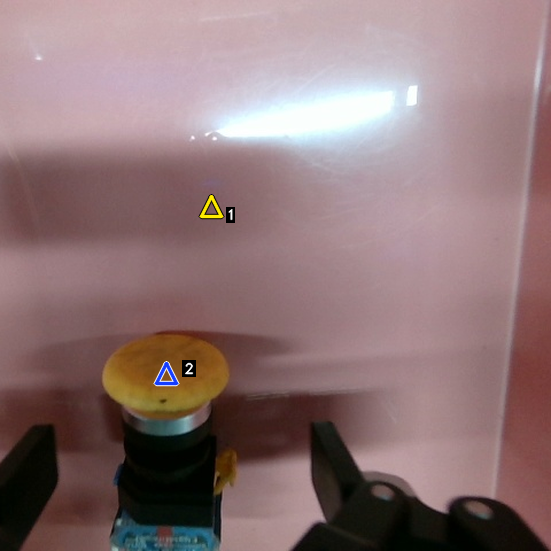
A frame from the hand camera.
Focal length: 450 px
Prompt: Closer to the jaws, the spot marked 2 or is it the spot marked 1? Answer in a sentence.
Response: The answer is the spot marked 2.

